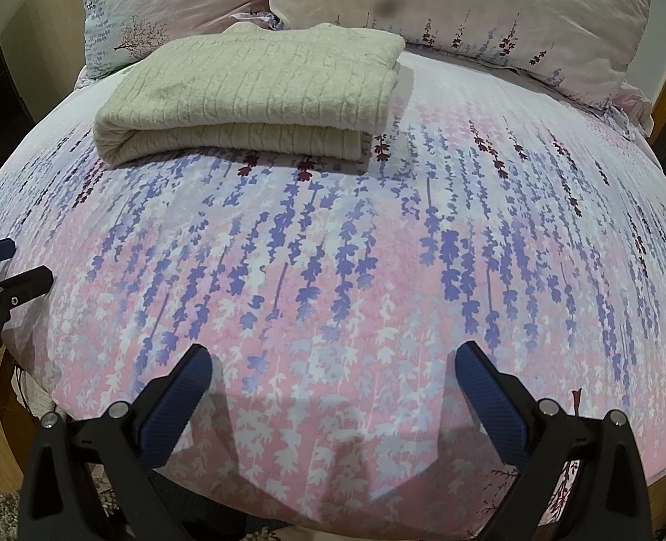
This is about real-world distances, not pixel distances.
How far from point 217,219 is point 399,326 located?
4.40 inches

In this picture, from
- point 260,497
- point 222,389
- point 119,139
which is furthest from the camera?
point 119,139

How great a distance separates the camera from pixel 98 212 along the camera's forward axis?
0.155 meters

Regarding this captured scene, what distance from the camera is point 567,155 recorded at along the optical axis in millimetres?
195

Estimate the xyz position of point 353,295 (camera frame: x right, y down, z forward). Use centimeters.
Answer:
(0.9, 1.1, 13.1)

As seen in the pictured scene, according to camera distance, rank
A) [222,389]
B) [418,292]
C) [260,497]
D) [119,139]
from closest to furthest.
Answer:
[260,497], [222,389], [418,292], [119,139]

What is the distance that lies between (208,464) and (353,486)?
0.195ft

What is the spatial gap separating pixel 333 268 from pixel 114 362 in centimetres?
12.3

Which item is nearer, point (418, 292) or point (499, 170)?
point (418, 292)

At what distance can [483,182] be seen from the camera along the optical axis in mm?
169

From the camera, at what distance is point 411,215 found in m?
0.153

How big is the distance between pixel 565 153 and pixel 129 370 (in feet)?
1.211

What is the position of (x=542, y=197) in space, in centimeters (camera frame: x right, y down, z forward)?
(15.2, -5.3, 16.6)

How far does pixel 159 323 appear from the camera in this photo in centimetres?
12.3

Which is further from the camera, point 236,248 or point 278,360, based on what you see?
point 236,248

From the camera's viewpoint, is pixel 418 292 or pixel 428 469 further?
pixel 418 292

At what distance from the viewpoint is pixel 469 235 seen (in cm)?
14.8

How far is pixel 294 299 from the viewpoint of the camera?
130mm

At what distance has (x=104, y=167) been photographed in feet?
0.591

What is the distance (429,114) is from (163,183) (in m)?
0.209

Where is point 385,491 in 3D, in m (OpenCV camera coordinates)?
(0.020, 0.087, 0.089)

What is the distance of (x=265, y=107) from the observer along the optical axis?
13.9cm

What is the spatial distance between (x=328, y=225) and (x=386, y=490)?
0.418ft
